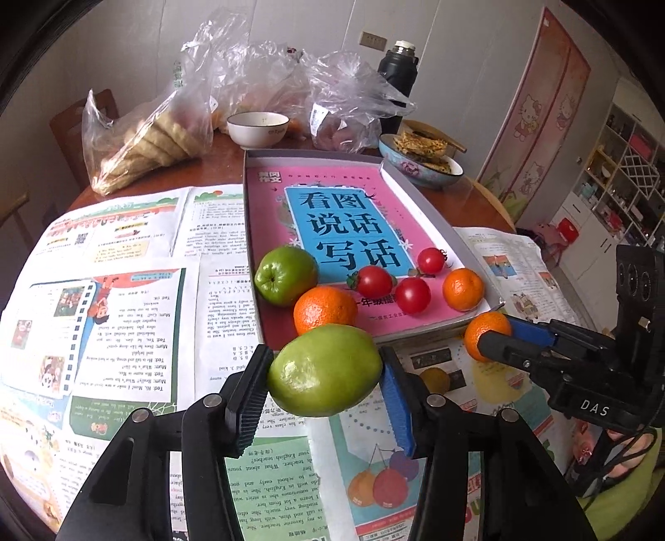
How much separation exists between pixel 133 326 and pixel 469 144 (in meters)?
1.76

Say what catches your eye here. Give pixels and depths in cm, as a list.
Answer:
- shallow grey tray [419, 199]: 32.3 cm
- green apple-like fruit [324, 375]: 9.3 cm
- green apple [285, 274]: 16.7 cm

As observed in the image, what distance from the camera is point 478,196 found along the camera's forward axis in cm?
50.8

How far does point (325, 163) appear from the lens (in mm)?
367

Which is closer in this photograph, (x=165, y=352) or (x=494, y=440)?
(x=494, y=440)

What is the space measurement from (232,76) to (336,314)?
1.469 ft

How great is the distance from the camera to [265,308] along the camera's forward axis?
19.2cm

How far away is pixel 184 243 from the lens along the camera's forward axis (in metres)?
0.24

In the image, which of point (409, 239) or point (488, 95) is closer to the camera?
point (409, 239)

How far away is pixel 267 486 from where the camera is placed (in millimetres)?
120

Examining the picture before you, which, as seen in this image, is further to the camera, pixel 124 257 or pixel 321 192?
pixel 321 192

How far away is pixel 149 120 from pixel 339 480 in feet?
1.51

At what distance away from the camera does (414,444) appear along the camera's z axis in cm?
6.4

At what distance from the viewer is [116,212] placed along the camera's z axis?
24.8cm

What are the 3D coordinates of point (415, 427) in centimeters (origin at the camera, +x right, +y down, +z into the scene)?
(2.7, 4.4, 6.8)

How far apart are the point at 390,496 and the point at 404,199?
1.165ft

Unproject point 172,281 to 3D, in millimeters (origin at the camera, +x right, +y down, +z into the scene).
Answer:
(-141, -3, 203)

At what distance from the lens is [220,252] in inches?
9.37
